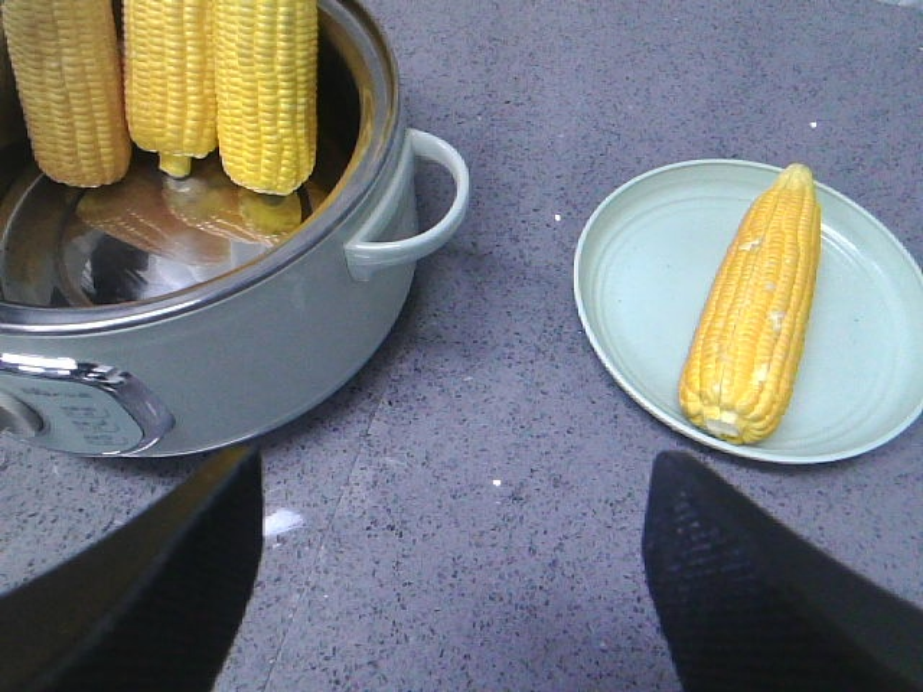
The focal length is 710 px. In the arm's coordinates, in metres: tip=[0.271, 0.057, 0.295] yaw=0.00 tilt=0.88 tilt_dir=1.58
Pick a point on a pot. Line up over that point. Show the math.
Pot: at (152, 342)
Going straight down, the gripper lands at: (455, 644)
Offset right in the picture: about -0.112 m
Offset up in the picture: about 0.089 m
Picture right, in the arm's axes = (cos(yaw), sin(yaw)) = (cos(0.00), sin(0.00)) = (1.000, 0.000)
Picture up, in the arm's axes = (-sin(yaw), cos(yaw)) = (0.000, 1.000)
Move = offset right * picture right + offset up * picture up = -0.112 * (1.000, 0.000) + 0.089 * (0.000, 1.000) = (-0.112, 0.089) m
New position = tip + move = (0.271, 0.057) + (-0.112, 0.089) = (0.159, 0.146) m
Distance to move = sqrt((-0.112)^2 + 0.089^2) = 0.143 m
Lined up before moving (within 0.02 m)? 0.143 >= 0.02, so no
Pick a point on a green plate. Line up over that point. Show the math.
Green plate: at (652, 245)
Going straight down, the gripper lands at: (455, 644)
Offset right in the picture: about 0.117 m
Offset up in the picture: about 0.221 m
Picture right, in the arm's axes = (cos(yaw), sin(yaw)) = (cos(0.00), sin(0.00)) = (1.000, 0.000)
Picture up, in the arm's axes = (-sin(yaw), cos(yaw)) = (0.000, 1.000)
Move = offset right * picture right + offset up * picture up = 0.117 * (1.000, 0.000) + 0.221 * (0.000, 1.000) = (0.117, 0.221) m
New position = tip + move = (0.271, 0.057) + (0.117, 0.221) = (0.388, 0.278) m
Distance to move = sqrt(0.117^2 + 0.221^2) = 0.250 m
Lined up before moving (within 0.02 m)? 0.250 >= 0.02, so no
